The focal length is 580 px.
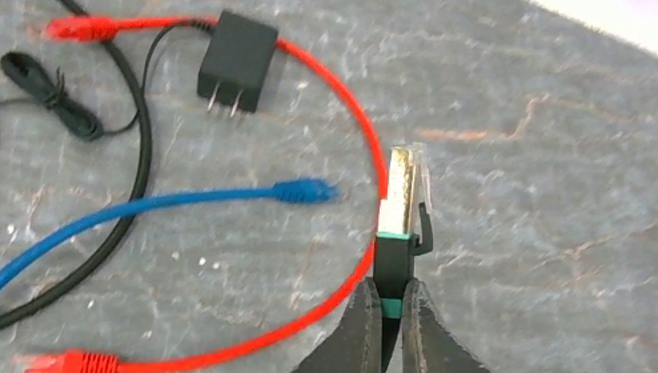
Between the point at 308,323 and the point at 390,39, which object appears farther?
the point at 390,39

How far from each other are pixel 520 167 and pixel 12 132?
30.4 centimetres

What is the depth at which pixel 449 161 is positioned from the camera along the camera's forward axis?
37.8 cm

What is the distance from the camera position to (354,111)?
374 millimetres

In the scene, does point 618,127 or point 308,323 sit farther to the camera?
point 618,127

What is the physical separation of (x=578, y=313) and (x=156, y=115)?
11.21 inches

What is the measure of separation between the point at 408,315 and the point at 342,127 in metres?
0.263

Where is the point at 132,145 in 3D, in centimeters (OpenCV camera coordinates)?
(-10.5, -2.1, 33.1)

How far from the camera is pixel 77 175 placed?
1.038 ft

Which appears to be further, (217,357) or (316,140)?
(316,140)

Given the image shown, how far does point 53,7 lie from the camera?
35.8cm

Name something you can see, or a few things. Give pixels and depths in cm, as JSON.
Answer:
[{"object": "black adapter", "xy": [237, 60], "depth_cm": 34.2}, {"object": "plug", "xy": [404, 192], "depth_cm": 13.9}]

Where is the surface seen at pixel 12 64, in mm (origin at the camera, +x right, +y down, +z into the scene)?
(-160, -61, 321)

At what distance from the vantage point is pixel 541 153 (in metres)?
0.402

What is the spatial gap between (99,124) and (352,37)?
174 millimetres

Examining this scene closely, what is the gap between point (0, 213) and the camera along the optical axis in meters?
0.299

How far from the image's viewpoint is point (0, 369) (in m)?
0.268

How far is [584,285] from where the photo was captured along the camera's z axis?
361 millimetres
